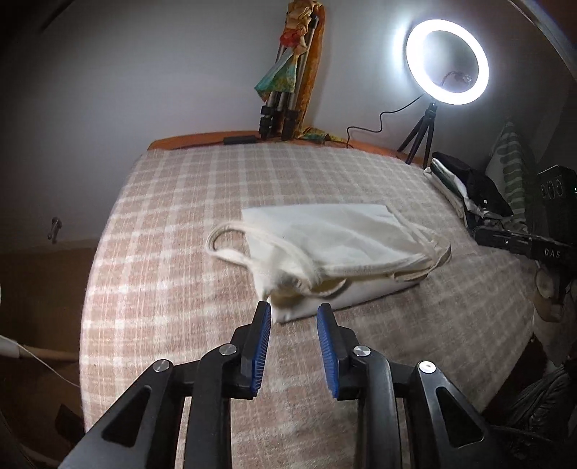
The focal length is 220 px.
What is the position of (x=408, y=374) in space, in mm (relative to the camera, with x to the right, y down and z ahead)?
(43, 46, 63)

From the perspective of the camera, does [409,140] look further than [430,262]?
Yes

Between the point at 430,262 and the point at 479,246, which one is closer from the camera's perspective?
the point at 430,262

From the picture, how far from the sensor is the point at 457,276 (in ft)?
0.95

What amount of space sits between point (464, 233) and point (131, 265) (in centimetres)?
59.7

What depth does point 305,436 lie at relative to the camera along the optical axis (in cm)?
14.0

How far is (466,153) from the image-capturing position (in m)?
0.62

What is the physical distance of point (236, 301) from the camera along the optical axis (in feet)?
0.69

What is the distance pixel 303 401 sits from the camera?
16.1 centimetres

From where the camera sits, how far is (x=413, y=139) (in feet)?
1.82

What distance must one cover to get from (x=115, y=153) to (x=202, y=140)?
0.26m

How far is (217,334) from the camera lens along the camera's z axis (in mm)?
186

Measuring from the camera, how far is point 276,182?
0.34 metres

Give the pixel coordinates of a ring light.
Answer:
(447,61)

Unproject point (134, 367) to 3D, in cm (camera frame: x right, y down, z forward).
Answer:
(-14.6, 11.1, 14.6)

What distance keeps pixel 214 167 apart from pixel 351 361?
36.1 cm

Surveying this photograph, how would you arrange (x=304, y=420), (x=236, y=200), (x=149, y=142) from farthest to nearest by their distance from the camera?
(x=149, y=142), (x=236, y=200), (x=304, y=420)

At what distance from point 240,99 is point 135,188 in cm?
30.1

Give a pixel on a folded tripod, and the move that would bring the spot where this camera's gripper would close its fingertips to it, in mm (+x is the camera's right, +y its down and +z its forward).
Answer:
(278, 108), offset (-26, -334, 273)
